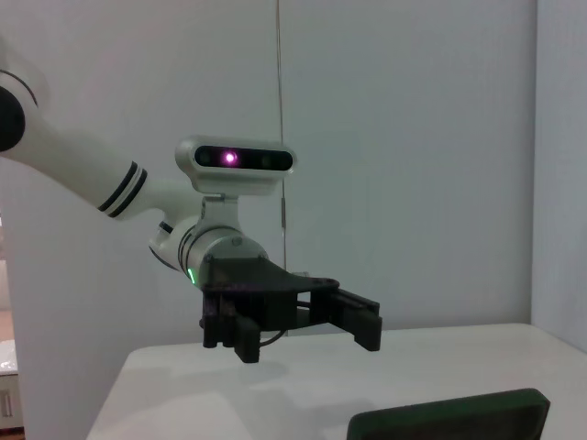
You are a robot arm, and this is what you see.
* **sensor-to-spot at (220, 105) distance:** 75 cm
* **direct distance the spot at (187, 102)–the spot at (220, 105):** 4 cm
* **distance from the spot at (400, 172) to the spot at (310, 86):** 18 cm
* **d(the spot at (99, 116), the spot at (129, 89)):** 5 cm
* **sensor-to-spot at (187, 102) distance:** 75 cm
